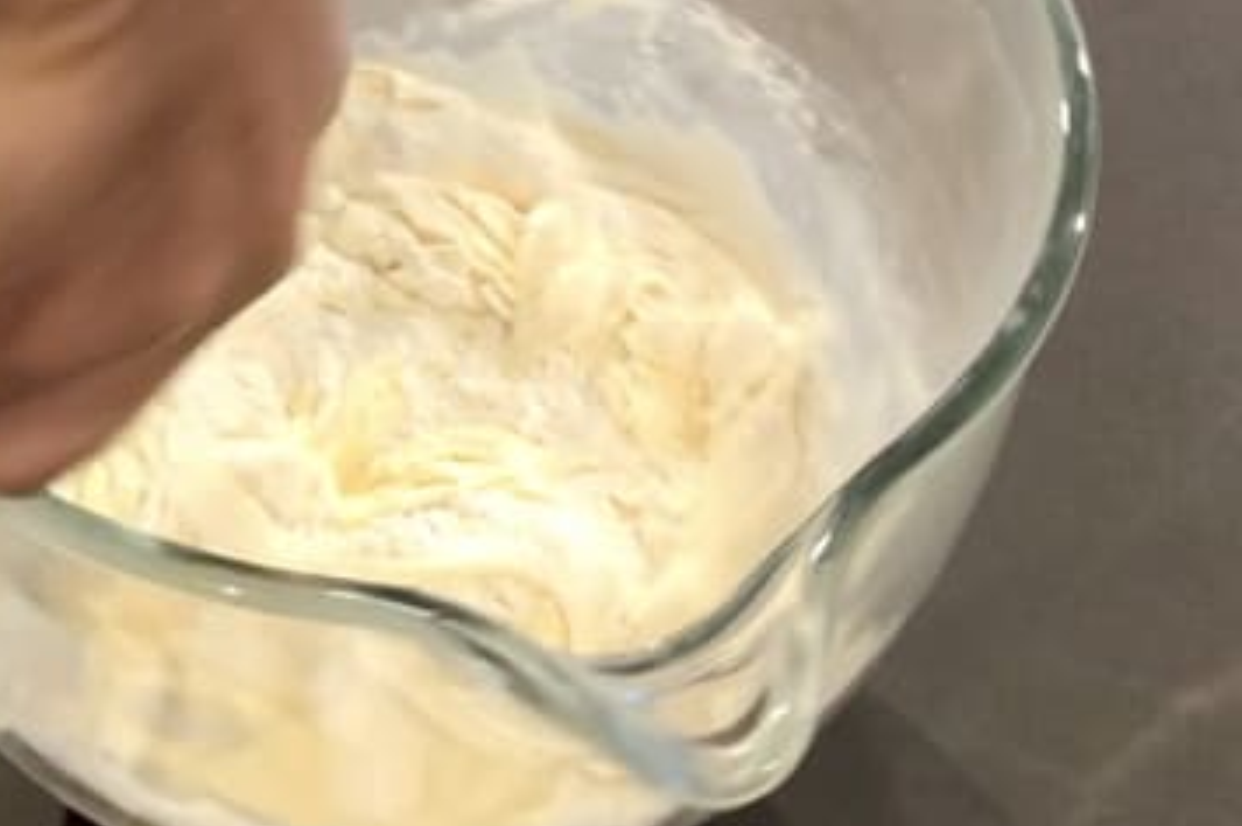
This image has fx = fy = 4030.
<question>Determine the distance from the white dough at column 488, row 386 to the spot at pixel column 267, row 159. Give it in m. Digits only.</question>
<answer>0.248</answer>
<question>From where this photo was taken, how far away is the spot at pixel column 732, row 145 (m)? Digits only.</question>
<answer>0.897</answer>
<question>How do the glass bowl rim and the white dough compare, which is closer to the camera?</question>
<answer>glass bowl rim</answer>
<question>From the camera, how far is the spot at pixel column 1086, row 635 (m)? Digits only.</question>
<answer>0.816</answer>
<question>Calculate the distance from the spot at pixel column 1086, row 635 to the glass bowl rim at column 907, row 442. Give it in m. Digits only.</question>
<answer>0.164</answer>
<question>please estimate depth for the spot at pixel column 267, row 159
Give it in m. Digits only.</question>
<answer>0.615</answer>
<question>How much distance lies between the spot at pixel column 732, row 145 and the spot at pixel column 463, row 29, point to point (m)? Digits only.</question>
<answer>0.071</answer>
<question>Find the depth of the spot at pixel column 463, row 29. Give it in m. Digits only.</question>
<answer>0.925</answer>
